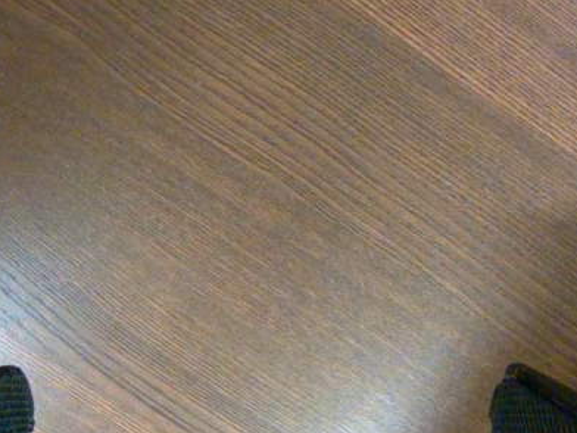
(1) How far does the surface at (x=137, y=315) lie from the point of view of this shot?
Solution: around 0.295 m
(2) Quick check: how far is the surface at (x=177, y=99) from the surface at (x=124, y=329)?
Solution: around 0.146 m
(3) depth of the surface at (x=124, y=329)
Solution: around 0.296 m
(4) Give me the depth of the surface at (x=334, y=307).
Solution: around 0.291 m
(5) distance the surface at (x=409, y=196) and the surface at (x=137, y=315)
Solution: around 0.182 m
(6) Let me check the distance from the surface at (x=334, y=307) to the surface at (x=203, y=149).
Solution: around 0.123 m
